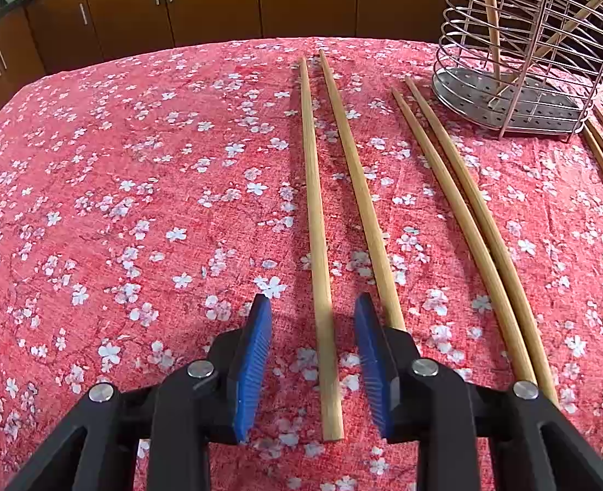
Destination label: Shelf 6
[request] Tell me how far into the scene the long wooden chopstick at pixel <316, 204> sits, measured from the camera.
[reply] I'd say 158 mm.
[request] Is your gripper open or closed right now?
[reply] Open
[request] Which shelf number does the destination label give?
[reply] 6
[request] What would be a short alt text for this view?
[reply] Gripper above wooden chopsticks on a floral tablecloth
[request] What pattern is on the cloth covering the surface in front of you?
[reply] Small white flowers
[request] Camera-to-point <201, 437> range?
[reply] I'd estimate 60 mm.
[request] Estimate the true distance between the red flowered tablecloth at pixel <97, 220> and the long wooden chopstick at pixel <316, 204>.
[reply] Best guess: 121 mm.
